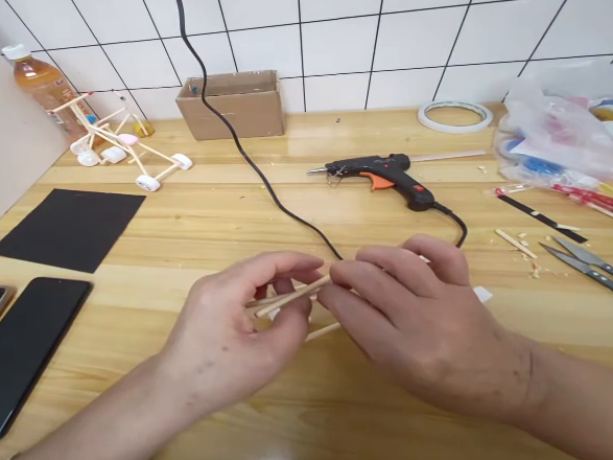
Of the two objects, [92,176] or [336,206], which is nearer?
[336,206]

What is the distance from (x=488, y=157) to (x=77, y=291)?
0.518 meters

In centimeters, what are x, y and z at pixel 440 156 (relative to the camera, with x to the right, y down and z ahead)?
(17.0, -12.9, 44.6)

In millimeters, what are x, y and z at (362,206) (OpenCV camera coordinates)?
(62, -39, 399)

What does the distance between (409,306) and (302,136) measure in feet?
1.234

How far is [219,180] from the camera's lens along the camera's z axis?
1.409 feet

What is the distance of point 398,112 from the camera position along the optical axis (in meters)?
0.513

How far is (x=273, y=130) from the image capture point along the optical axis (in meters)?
0.470

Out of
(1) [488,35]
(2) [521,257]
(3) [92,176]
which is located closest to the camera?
(2) [521,257]

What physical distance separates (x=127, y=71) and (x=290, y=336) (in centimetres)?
51.9

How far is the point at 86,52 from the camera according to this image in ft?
1.249

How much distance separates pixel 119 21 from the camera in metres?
0.334

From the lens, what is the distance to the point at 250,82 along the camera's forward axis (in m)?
0.434

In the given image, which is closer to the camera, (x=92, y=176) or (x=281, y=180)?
(x=281, y=180)

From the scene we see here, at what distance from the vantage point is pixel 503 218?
0.387m

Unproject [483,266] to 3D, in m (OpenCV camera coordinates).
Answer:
(0.157, 0.037, 0.355)

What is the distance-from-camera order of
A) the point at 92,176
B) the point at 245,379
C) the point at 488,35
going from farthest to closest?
the point at 92,176 → the point at 488,35 → the point at 245,379

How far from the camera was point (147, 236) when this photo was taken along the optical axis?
0.380 metres

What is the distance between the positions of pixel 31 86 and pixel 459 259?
1.804 ft

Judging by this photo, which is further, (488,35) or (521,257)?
(488,35)

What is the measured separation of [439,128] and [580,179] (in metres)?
0.174

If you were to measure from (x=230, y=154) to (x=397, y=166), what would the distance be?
0.751ft

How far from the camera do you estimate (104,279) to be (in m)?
0.348
